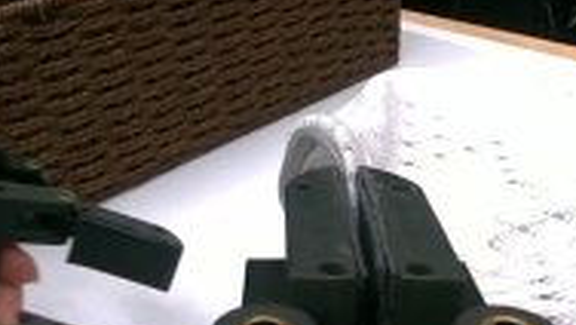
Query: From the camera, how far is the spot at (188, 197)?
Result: 38.4cm
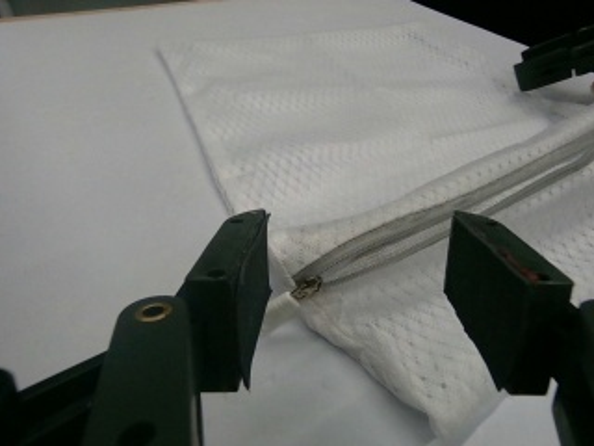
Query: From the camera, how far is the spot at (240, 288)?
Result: 7.4cm
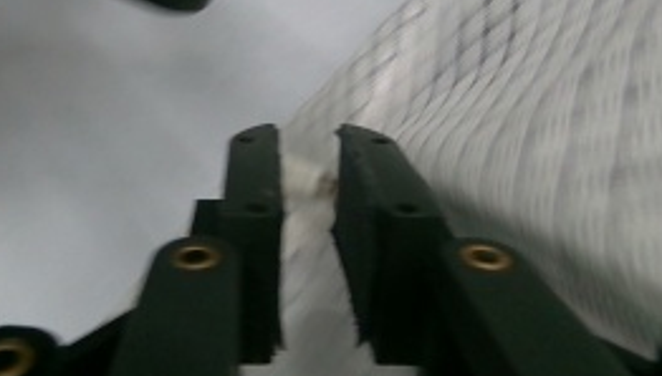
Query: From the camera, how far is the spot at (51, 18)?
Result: 18.0cm
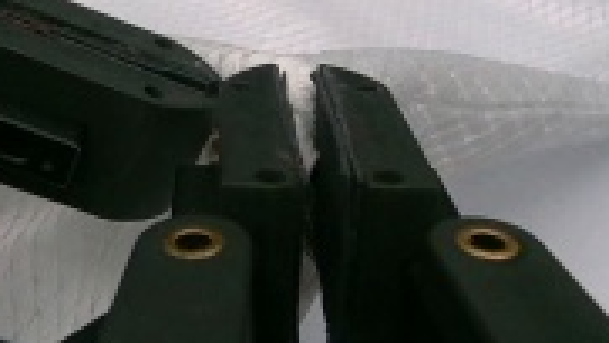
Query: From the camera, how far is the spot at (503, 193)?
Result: 24.5cm
